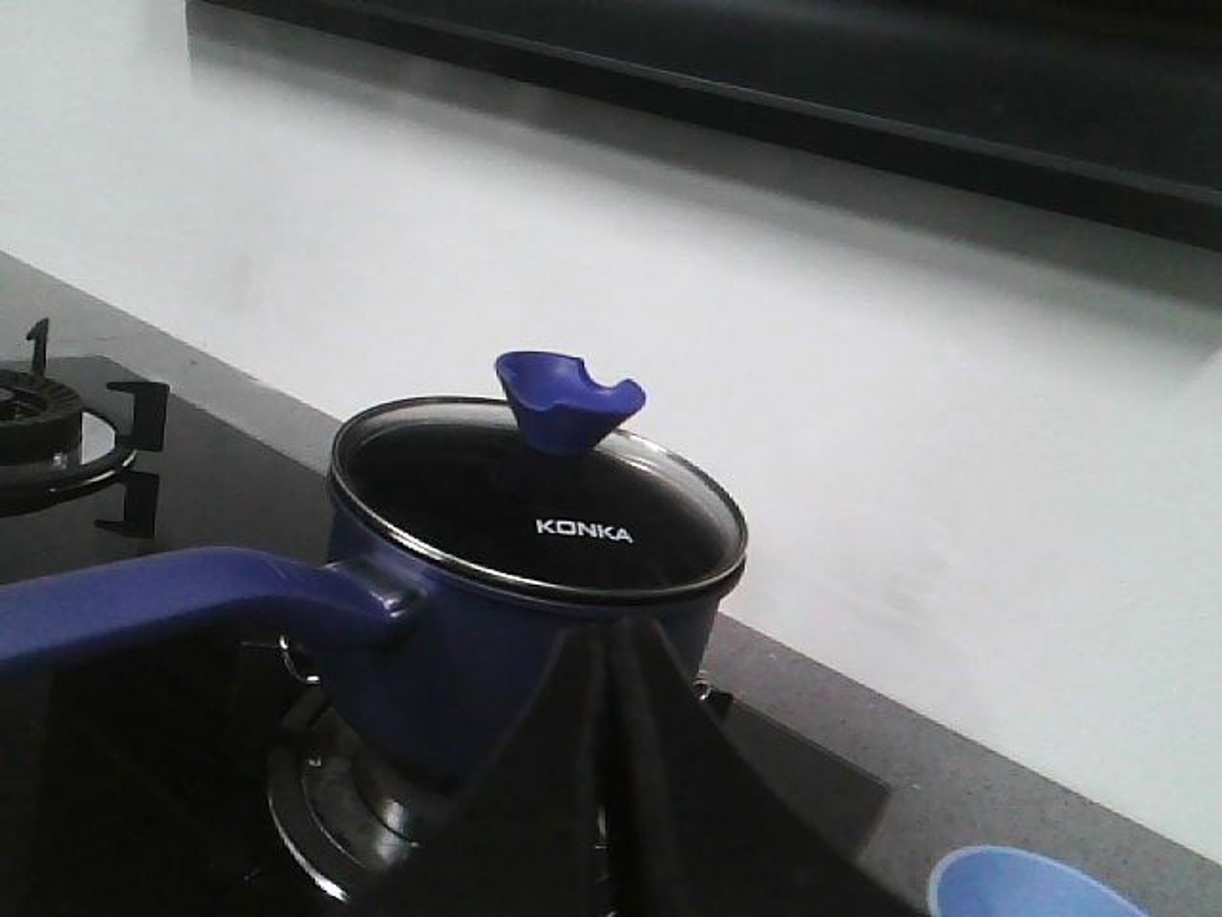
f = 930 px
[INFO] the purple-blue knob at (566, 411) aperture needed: 5 cm
